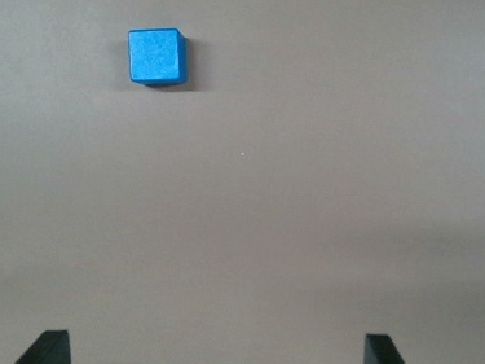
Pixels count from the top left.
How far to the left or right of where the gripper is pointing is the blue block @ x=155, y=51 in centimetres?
8.2 centimetres left
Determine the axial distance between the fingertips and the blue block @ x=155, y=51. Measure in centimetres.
33.7 centimetres
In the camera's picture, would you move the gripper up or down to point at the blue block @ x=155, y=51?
up
